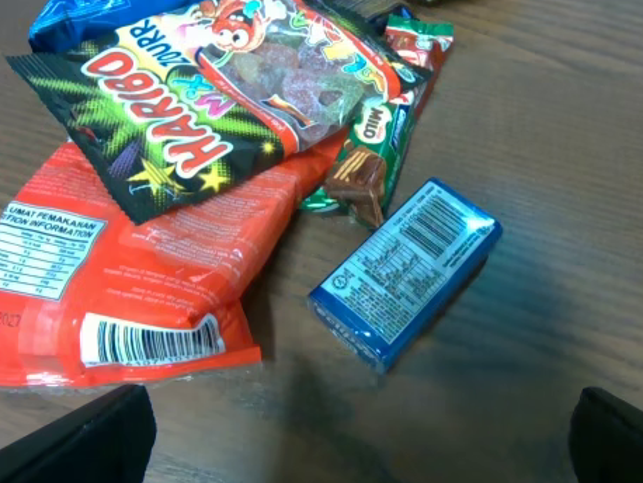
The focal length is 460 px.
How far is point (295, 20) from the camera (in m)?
0.217
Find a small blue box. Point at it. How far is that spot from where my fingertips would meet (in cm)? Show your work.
Where the fingertips would meet: at (353, 410), depth ≈ 9.5 cm
Small blue box: at (390, 285), depth ≈ 17.2 cm
Ahead = object depth − fingertip depth = 17.2 − 9.5 = 7.7 cm
Right of the fingertips ≈ 1.3 cm
Down from the fingertips ≈ -2.0 cm
Straight-line distance = √(ahead² + right² + down²) = √(7.7² + 1.3² + (-2.0)²) = 8.1 cm
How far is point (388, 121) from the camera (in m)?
0.213
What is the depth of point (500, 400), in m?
0.175
